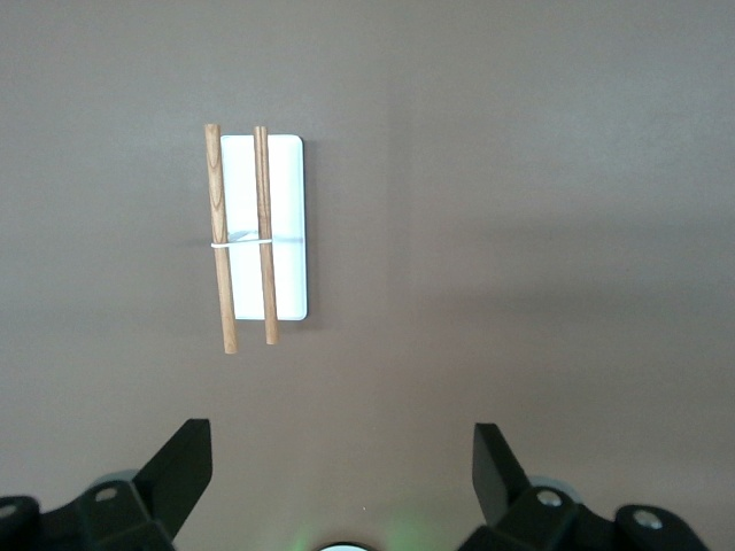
**Question:** From where this photo was taken, how far away is the point at x=704, y=339?
**Answer:** Roughly 59.6 centimetres

**Question:** how about the point at x=565, y=86, is it farther than 23 centimetres from the camera
Return a boolean.
**Answer:** True

**Question:** How much distance separates the camera from the point at x=381, y=321?
**Answer:** Roughly 60.6 centimetres

**Question:** whats closer to the camera the point at x=641, y=130 or the point at x=222, y=377
**Answer:** The point at x=641, y=130

**Question:** Give me the depth of the point at x=596, y=406.
**Answer:** Roughly 62.3 centimetres

**Question:** Measure the straight-line distance from the point at x=596, y=406 to the point at x=565, y=86.
**Answer:** Roughly 43.0 centimetres

